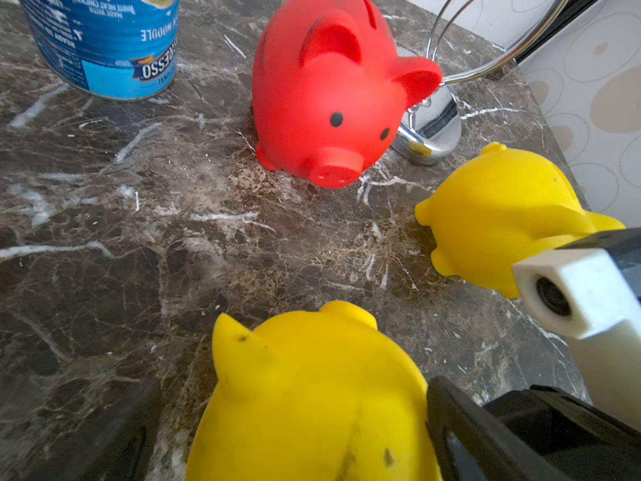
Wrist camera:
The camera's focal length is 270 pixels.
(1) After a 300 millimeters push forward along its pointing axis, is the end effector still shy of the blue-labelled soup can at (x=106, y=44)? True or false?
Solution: false
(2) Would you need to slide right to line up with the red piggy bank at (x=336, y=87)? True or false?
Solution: true
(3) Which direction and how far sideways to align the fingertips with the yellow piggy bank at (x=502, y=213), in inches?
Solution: right by 6.2
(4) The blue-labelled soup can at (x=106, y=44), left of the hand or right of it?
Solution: left
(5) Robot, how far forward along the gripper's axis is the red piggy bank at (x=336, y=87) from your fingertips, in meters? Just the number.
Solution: 0.100
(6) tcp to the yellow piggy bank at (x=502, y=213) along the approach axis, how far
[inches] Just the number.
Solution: 5.0
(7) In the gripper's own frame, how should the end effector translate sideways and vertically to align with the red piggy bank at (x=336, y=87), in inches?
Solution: right by 0.9, up by 3.6
